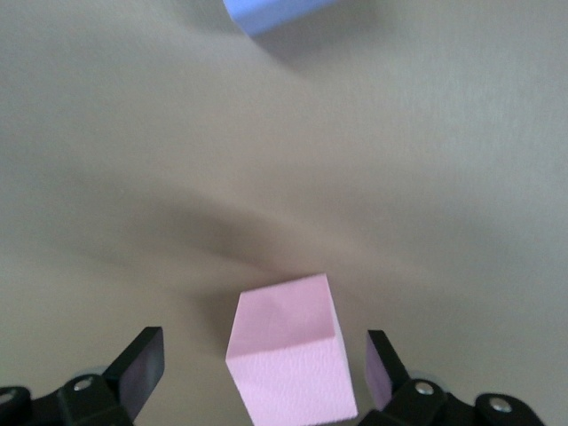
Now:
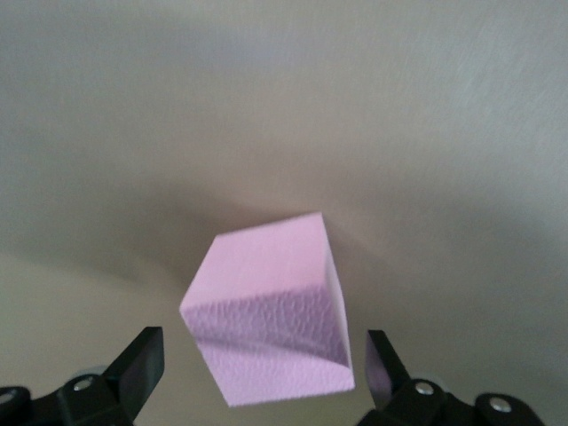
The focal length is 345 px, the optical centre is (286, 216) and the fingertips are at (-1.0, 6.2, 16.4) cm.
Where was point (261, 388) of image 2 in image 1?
[285, 418]
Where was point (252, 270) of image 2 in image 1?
[278, 326]
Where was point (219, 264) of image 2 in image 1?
[250, 320]
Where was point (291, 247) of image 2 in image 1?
[306, 306]
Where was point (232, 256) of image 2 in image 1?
[259, 312]
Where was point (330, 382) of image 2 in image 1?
[339, 411]
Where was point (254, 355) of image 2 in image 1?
[281, 393]
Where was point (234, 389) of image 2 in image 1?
[264, 420]
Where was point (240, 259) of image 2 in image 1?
[266, 316]
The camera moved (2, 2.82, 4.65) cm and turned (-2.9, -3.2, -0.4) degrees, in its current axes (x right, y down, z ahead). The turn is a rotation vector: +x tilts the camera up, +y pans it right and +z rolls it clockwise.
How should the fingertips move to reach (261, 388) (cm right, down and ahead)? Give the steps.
In image 1: (285, 418)
Lens distortion: small
Corrected for the turn = (285, 418) rotated by (2.9, 3.2, 0.4) degrees = (303, 395)
Shift in x = 303 - 261 = 42 px
Pixels from centre = 303 - 286 = 17 px
Depth = (focal length × move right - pixels from centre × move ahead) / shift = (345 × 2 - 17 × 4.65) / 42 = (690 - 79.05) / 42 = 610.95 / 42 = 14.5 cm
Right of the camera = (x - centre x) × depth / focal length = (261 - 286) × 14.5 / 345 = -1.1 cm
Down from the camera = (y - centre y) × depth / focal length = (388 - 216) × 14.5 / 345 = 7.2 cm
From the fingertips = (right, down, depth) - fingertips = (-1.1, 7.2, 14.5) - (-1.0, 6.2, 16.4) = (-0.1, 1.0, -1.9) cm
Between the fingers? yes
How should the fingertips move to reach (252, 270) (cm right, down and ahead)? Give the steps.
In image 1: (278, 326)
Lens distortion: small
Corrected for the turn = (278, 326) rotated by (2.9, 3.2, 0.4) degrees = (297, 307)
Shift in x = 297 - 252 = 45 px
Pixels from centre = 297 - 286 = 11 px
Depth = (focal length × move right - pixels from centre × move ahead) / shift = (345 × 2 - 11 × 4.65) / 45 = (690 - 51.15) / 45 = 638.85 / 45 = 14.2 cm
Right of the camera = (x - centre x) × depth / focal length = (252 - 286) × 14.2 / 345 = -1.4 cm
Down from the camera = (y - centre y) × depth / focal length = (270 - 216) × 14.2 / 345 = 2.2 cm
From the fingertips = (right, down, depth) - fingertips = (-1.4, 2.2, 14.2) - (-1.0, 6.2, 16.4) = (-0.4, -4.0, -2.2) cm
Between the fingers? no
